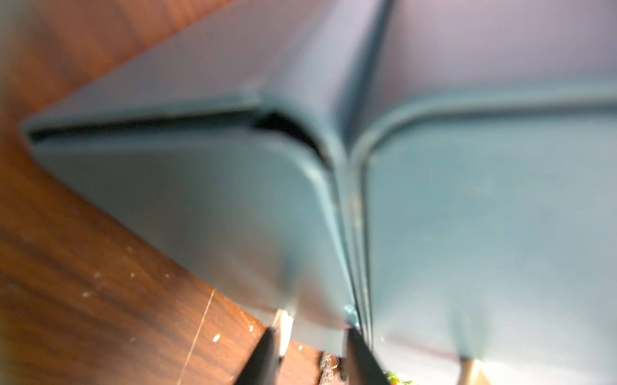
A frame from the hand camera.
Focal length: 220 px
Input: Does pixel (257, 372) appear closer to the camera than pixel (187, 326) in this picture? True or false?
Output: true
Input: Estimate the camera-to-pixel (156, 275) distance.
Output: Pixel (156, 275) sits about 3.4 inches away.
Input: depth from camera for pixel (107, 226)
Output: The camera is 2.8 inches from pixel (107, 226).
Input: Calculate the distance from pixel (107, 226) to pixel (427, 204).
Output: About 3.7 inches, straight-line.
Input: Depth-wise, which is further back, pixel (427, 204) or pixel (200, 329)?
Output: Pixel (200, 329), it's more distant.
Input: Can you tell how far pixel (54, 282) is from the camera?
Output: Pixel (54, 282) sits about 2.4 inches away.
